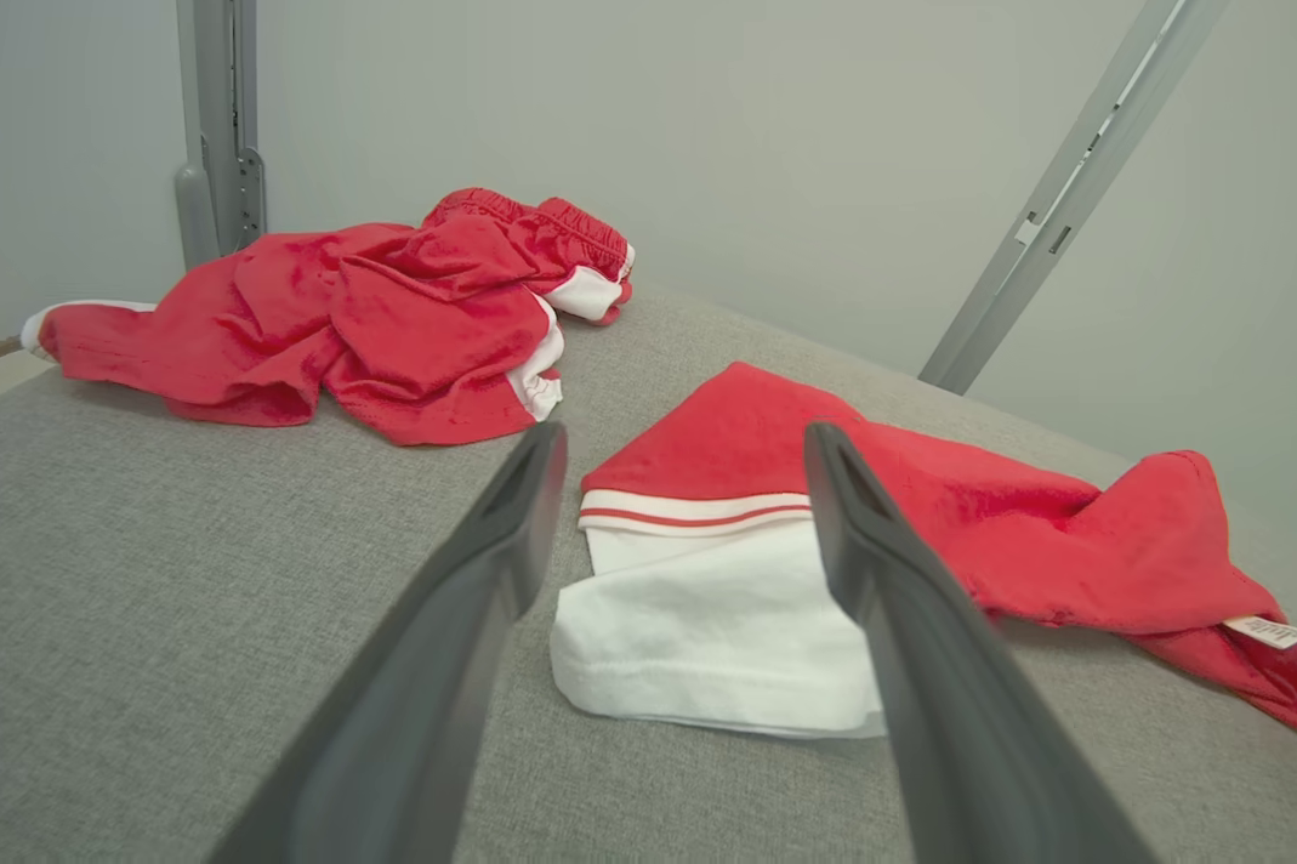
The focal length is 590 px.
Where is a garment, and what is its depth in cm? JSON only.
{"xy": [393, 313], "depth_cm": 28.5}
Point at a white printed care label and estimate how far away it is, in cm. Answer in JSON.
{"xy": [1278, 635], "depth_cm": 27.7}
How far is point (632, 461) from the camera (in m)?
0.26
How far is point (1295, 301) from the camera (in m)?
0.69
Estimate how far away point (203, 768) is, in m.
0.15
